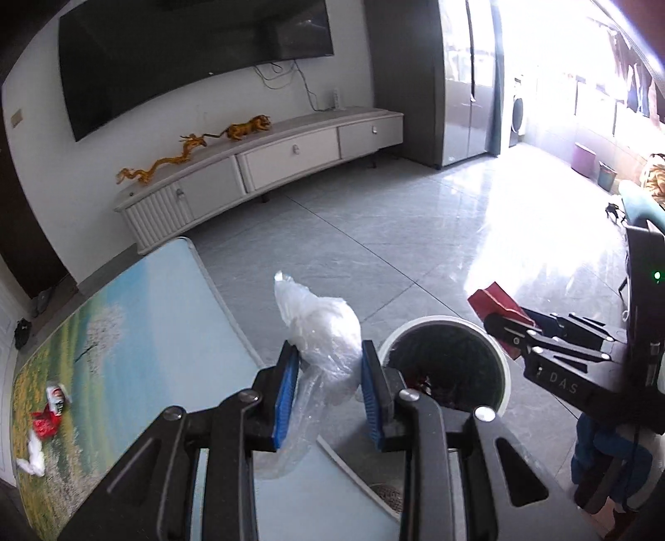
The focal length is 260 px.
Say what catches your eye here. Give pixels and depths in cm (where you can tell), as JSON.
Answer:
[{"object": "red-and-white wrapper", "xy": [49, 412]}, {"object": "white crumpled tissue", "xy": [32, 456]}, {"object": "clear plastic bag", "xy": [322, 333]}, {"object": "white bin", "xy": [505, 375], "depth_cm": 34.2}, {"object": "worktop", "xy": [166, 316], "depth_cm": 25.6}]

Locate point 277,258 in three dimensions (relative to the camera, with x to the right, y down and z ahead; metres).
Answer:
(-0.216, -0.093, 1.045)

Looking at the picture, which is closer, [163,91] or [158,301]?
[158,301]

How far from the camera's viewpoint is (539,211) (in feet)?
3.879

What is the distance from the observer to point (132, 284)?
30.8 cm

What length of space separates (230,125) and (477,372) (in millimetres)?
1460

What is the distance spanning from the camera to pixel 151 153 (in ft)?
3.182

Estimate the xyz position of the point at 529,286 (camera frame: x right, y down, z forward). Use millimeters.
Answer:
(812, 25, 800)

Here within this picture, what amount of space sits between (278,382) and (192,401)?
0.160 meters

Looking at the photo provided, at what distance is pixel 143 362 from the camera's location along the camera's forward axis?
0.703 feet

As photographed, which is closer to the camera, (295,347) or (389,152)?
(295,347)

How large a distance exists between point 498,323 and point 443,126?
1687 millimetres

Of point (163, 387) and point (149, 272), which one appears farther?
point (149, 272)

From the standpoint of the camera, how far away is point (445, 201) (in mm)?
1272

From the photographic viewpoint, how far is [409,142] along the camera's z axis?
63.81 inches

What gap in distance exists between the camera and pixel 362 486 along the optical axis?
0.424ft

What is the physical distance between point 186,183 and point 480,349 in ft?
4.098

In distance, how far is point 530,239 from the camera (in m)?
1.005
